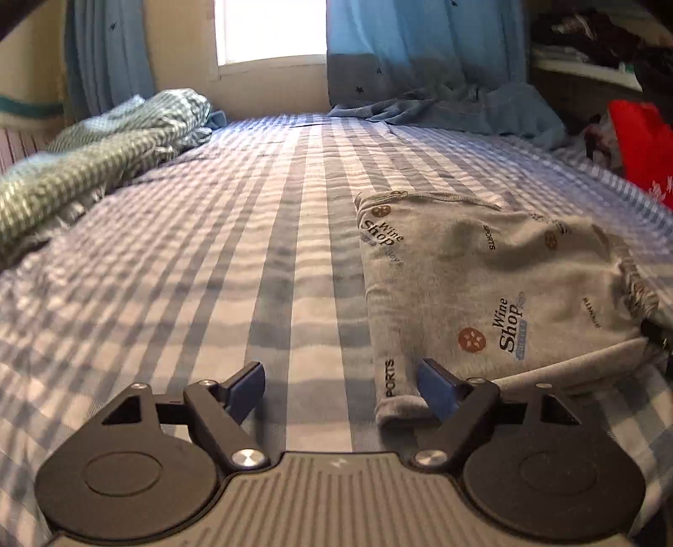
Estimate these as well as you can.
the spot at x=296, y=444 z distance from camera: 141 millimeters
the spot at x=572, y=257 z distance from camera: 222 millimeters
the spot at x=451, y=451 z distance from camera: 61 millimeters
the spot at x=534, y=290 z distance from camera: 201 millimeters
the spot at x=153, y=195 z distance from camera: 478 millimeters
